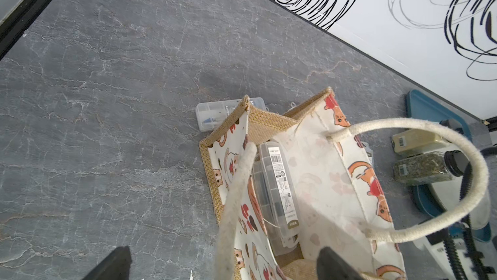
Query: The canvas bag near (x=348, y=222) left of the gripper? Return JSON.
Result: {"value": false}
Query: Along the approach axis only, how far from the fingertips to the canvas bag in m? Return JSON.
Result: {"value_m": 0.139}
